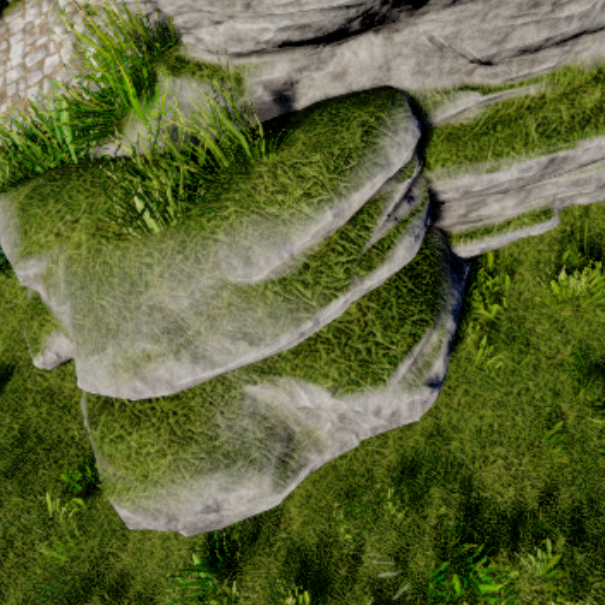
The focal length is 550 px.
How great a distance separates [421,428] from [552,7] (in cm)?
393

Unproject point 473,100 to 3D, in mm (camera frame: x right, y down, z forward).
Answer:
(1498, -1776, 4579)

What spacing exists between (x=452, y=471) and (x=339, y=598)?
149 centimetres

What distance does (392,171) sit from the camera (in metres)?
4.07

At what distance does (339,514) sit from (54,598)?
106 inches

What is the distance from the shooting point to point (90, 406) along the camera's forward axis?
4.85m

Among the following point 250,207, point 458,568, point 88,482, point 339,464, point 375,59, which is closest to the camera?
point 250,207

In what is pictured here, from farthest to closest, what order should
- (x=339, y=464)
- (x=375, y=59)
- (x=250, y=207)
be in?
(x=339, y=464) → (x=375, y=59) → (x=250, y=207)

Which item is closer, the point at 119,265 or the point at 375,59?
the point at 119,265

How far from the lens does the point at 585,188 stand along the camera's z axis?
191 inches

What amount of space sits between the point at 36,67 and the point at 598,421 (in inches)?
353

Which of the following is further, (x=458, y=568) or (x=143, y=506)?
(x=458, y=568)

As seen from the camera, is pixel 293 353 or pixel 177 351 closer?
pixel 177 351

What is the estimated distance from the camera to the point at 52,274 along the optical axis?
4423mm

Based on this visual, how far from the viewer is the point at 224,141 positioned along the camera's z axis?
4121 mm

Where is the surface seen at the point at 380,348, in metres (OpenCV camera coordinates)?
(0.60, 0.32, 4.24)

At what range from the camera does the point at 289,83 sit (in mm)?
4416

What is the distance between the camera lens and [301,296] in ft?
12.7

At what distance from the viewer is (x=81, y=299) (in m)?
4.19

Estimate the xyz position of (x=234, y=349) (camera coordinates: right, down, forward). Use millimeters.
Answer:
(-461, 300, 3865)

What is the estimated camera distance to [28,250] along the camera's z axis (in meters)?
4.38

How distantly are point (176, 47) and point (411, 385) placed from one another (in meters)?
3.41

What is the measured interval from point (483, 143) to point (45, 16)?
815 cm
